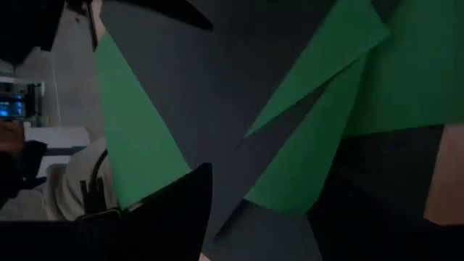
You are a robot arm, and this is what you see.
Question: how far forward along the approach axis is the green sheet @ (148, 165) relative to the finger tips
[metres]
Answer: approximately 0.109m

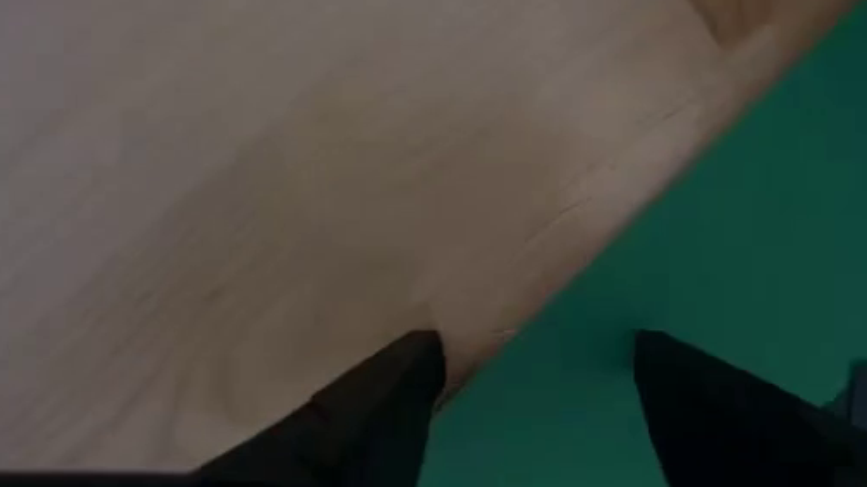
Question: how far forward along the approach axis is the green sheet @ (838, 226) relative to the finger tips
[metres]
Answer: approximately 0.010m

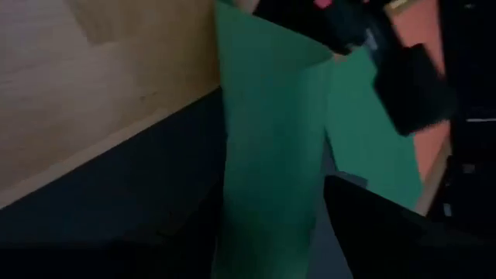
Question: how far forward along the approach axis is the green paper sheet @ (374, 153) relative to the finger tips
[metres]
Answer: approximately 0.220m

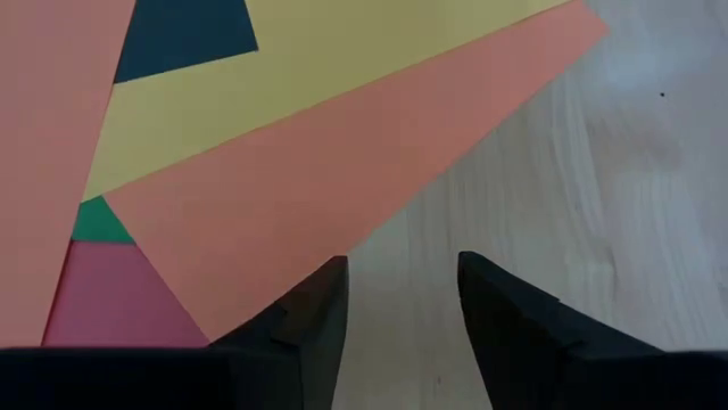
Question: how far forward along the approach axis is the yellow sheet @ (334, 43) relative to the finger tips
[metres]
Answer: approximately 0.089m

